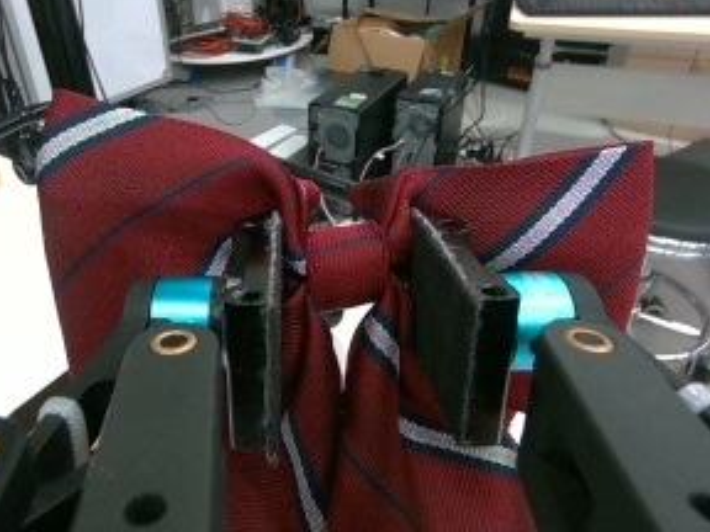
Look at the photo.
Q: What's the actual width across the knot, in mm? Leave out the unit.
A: 15
